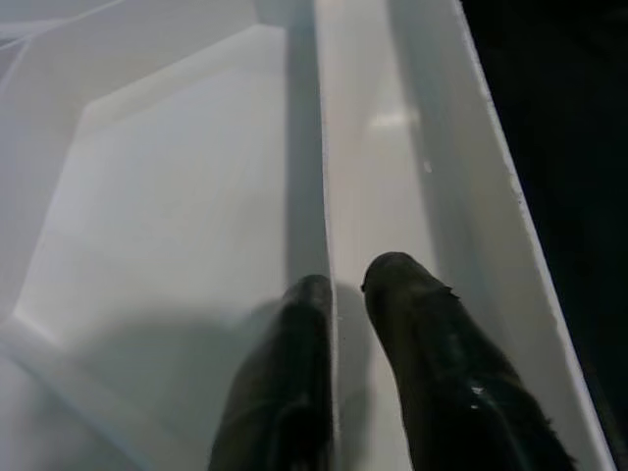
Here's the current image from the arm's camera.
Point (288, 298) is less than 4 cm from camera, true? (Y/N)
N
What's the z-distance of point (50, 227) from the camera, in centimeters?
18.9 cm
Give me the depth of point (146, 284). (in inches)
6.2 in
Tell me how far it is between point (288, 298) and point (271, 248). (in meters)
0.071 m
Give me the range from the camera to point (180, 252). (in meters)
0.165 m
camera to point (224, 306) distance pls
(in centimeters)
14.1 cm
